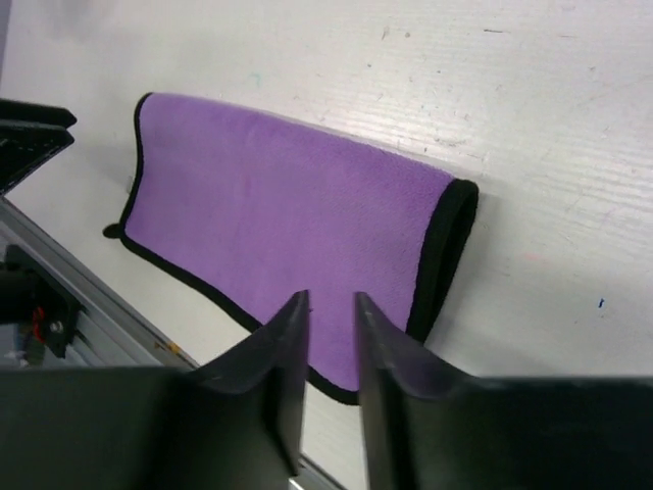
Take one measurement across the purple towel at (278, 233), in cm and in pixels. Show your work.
True size ≈ 14.7 cm
Endpoints: (244, 326), (317, 131)
Size in the image = √((317 - 244)² + (326 - 131)²) = 208 px
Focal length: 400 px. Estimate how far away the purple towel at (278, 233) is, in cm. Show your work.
Depth = focal length × true size / size in the image = 400 × 14.7 / 208 = 28.3 cm
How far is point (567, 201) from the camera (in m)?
0.181
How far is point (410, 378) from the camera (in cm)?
7.3
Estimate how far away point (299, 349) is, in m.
0.119
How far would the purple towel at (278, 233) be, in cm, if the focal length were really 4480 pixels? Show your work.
Depth = focal length × true size / size in the image = 4480 × 14.7 / 208 = 316.6 cm
